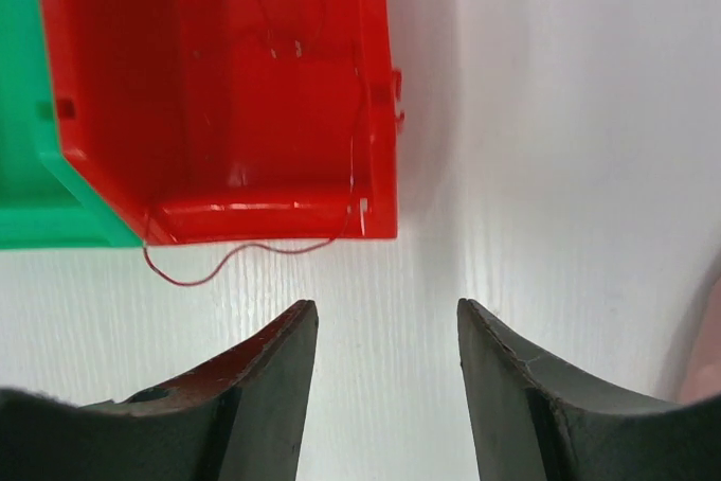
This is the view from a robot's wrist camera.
[request] In a per-half count of items, which half's total, left or right, does the green tray at 34,180 add to?
[A] left [B] right
[reply] [A]
[request] Which side of centre would the red bin at 228,98 appear on in a copy of this photo wrongly mirrored left-to-right twice, right or left?
[A] right [B] left
[reply] [B]
[request] After turning this image 90 degrees to the right, is the red bin at 228,98 in the top or bottom half?
[A] bottom [B] top
[reply] [B]
